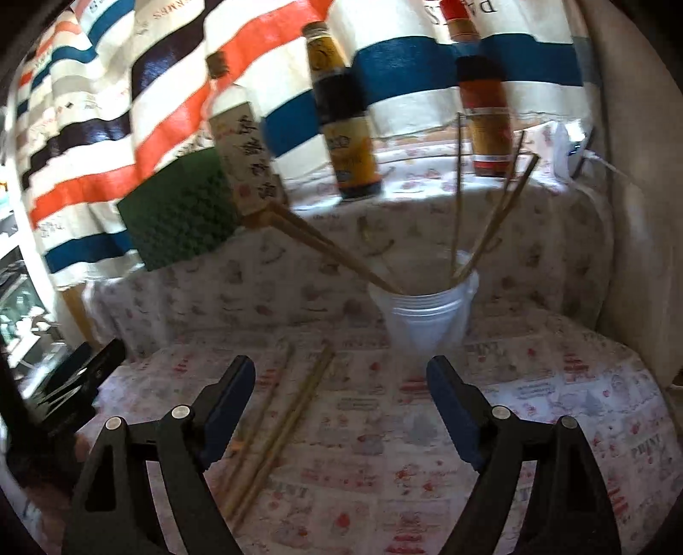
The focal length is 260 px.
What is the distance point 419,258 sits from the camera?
25.9cm

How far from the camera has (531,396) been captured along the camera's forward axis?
0.591 feet

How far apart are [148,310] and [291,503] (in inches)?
18.51

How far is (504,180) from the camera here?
0.817 ft

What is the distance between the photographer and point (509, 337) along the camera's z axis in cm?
24.8

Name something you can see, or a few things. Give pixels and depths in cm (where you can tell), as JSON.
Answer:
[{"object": "white plastic cup", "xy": [427, 316], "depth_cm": 19.4}, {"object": "pale wall", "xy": [631, 213]}]

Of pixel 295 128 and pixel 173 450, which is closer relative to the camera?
pixel 173 450

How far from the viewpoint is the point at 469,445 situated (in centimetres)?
6.5

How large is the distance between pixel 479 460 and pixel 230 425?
0.084 metres

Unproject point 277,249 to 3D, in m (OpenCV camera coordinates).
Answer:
(-0.080, -0.048, 0.317)

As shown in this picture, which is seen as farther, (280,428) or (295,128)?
(295,128)

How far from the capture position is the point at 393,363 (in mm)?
272

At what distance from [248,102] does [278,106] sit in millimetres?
47

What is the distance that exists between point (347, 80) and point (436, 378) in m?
0.305

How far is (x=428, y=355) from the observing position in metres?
0.227

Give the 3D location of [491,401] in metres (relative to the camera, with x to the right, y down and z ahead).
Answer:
(0.136, 0.103, 0.194)

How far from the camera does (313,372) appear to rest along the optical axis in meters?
0.289

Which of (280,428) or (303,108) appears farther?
(303,108)
